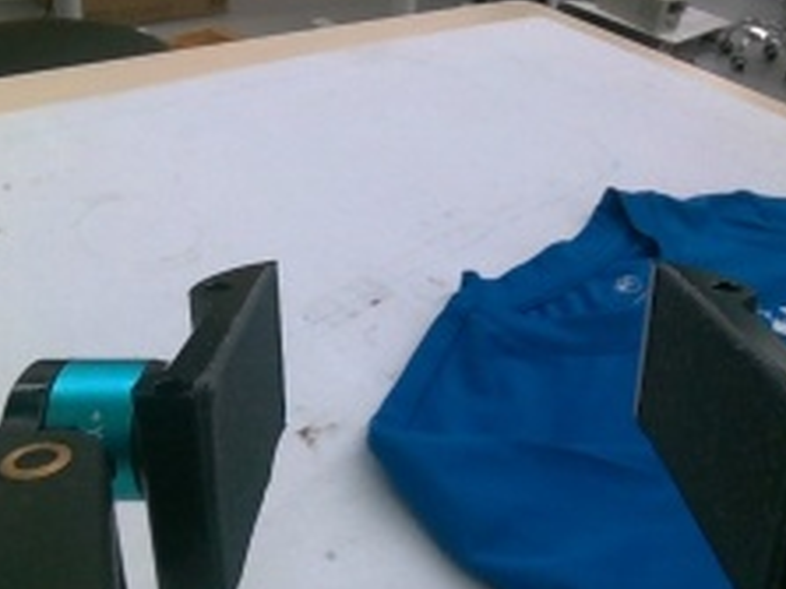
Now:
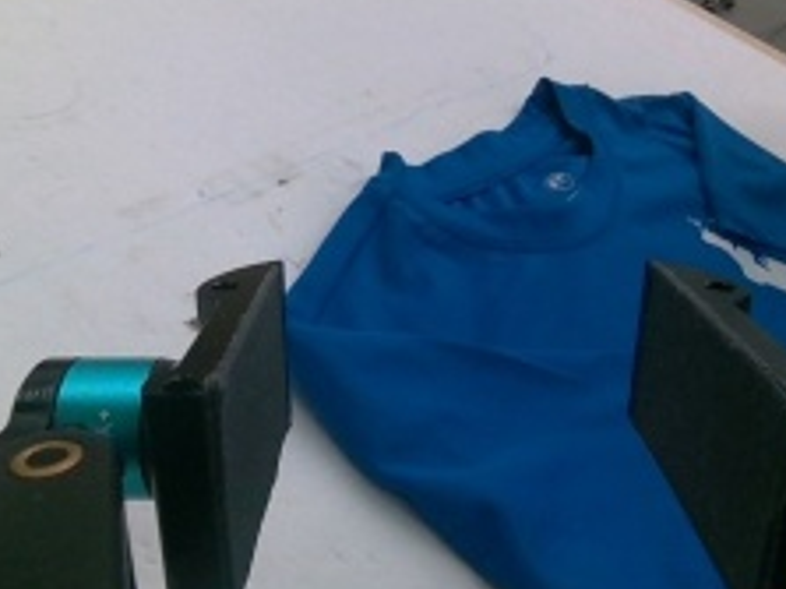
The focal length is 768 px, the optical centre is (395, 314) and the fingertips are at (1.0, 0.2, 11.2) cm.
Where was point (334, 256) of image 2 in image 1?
[423, 367]
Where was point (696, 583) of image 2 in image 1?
out of view
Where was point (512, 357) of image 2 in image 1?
[587, 454]
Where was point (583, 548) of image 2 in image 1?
out of view
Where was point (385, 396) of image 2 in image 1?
[472, 494]
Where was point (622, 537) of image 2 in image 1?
out of view
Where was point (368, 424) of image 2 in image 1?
[457, 520]
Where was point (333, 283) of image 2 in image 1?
[421, 392]
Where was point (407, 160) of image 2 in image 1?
[484, 275]
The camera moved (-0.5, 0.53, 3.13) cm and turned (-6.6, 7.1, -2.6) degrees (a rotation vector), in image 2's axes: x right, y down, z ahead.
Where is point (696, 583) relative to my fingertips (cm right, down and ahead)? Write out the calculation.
Match in image 1: out of view, so can't triangulate
Estimated depth ≈ 18.5 cm
Right of the camera = (x - centre x) × depth / focal length = (696 - 395) × 18.5 / 768 = 7.3 cm
Down from the camera = (y - centre y) × depth / focal length = (583 - 314) × 18.5 / 768 = 6.5 cm
Offset = (right, down, depth) - fingertips = (7.3, 6.5, 18.5) - (1.0, 0.2, 11.2) = (6.3, 6.3, 7.3) cm
Between the fingers? no
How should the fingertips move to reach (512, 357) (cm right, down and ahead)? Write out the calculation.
Match in image 1: (587, 454)
Lens distortion: small
With the camera's turn undone = (587, 454) rotated by (6.6, -7.1, 2.6) degrees = (482, 368)
Parallax in x = 482 - 512 = -30 px
Pixels from centre = 482 - 395 = 87 px
Depth = (focal length × move right - pixels from centre × move ahead) / parallax = (768 × (-0.5) - 87 × 3.13) / (-30) = (-384 - 272.31) / (-30) = -656.31 / (-30) = 21.9 cm
Right of the camera = (x - centre x) × depth / focal length = (512 - 395) × 21.9 / 768 = 3.3 cm
Down from the camera = (y - centre y) × depth / focal length = (357 - 314) × 21.9 / 768 = 1.2 cm
Offset = (right, down, depth) - fingertips = (3.3, 1.2, 21.9) - (1.0, 0.2, 11.2) = (2.3, 1.0, 10.7) cm
Between the fingers? no
